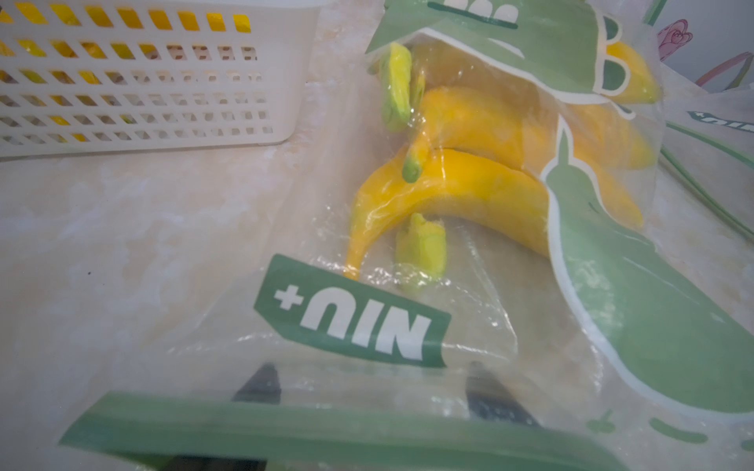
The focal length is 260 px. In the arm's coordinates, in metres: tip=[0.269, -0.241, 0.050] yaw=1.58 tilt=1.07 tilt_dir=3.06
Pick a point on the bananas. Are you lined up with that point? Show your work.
Bananas: at (449, 192)
Spot straight below the gripper: (360, 389)
Offset right in the picture ≈ 0.041 m
Offset up in the picture ≈ 0.084 m
Picture right, in the arm's axes = (cos(yaw), sin(yaw)) = (cos(1.58), sin(1.58)) = (-0.009, 1.000)
Picture up, in the arm's axes = (-sin(yaw), cos(yaw)) = (-1.000, -0.009)
Move = offset right × picture right + offset up × picture up = 0.041 × (-0.009, 1.000) + 0.084 × (-1.000, -0.009) = (-0.084, 0.040) m
Target = tip + move = (0.269, -0.241) + (-0.084, 0.040) = (0.185, -0.201) m
Length of the move = √((-0.084)² + 0.040²) = 0.093 m
Lined up (within 0.02 m)? 0.093 ≥ 0.02, so no
